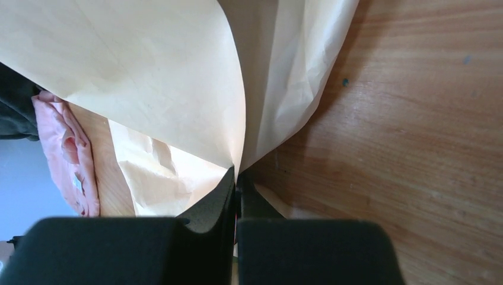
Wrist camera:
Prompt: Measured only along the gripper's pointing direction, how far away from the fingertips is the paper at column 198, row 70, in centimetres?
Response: 3.8cm

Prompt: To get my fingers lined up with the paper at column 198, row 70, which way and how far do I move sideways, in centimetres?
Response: left by 2.2cm

